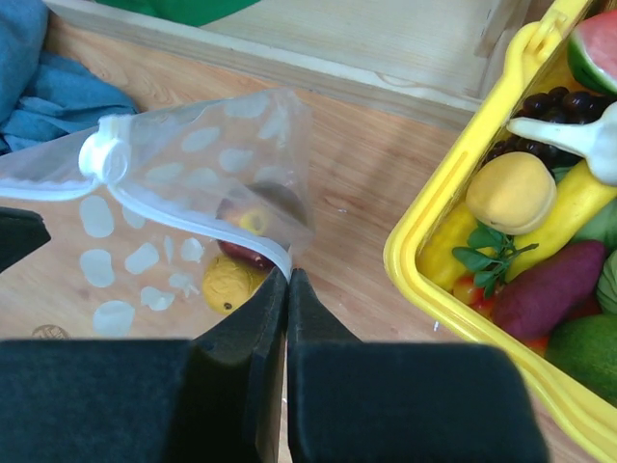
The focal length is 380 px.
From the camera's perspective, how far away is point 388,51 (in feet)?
1.48

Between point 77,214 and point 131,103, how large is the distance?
0.516 feet

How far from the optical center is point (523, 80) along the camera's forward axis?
0.18 m

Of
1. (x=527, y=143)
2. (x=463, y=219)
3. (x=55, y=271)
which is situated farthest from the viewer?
(x=55, y=271)

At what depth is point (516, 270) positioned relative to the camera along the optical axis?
32.1cm

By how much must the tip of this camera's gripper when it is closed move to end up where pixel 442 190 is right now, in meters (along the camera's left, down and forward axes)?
(-0.073, -0.038, 0.032)

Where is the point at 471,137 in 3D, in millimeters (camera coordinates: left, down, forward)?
(-82, -45, 183)

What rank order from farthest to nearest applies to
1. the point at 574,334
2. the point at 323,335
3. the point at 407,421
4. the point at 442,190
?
1. the point at 574,334
2. the point at 442,190
3. the point at 323,335
4. the point at 407,421

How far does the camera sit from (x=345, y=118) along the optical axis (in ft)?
1.47

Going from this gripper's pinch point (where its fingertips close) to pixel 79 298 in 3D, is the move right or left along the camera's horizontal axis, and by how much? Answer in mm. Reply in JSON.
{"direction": "left", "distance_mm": 272}

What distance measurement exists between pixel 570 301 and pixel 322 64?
322 millimetres

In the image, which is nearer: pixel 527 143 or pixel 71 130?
pixel 527 143

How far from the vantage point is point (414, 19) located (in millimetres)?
452

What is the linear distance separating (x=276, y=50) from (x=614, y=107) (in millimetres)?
316

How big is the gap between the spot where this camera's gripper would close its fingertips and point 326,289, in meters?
0.28

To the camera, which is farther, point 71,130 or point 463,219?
point 71,130

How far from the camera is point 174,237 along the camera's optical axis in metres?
0.45

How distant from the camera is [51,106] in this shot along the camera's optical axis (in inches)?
17.42

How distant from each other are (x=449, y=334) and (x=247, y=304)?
346 mm

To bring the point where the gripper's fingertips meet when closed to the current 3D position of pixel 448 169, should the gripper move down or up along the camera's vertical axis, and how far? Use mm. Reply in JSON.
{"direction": "up", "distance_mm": 49}

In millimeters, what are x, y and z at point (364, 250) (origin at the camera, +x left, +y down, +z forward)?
(-66, 24, 420)

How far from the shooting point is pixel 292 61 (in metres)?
0.41

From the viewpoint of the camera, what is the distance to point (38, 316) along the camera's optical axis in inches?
18.16

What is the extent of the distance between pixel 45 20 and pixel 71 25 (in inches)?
1.18

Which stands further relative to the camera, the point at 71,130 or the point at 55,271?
the point at 55,271

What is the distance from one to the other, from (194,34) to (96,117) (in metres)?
0.15

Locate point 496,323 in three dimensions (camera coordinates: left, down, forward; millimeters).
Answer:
(-148, 74, 290)
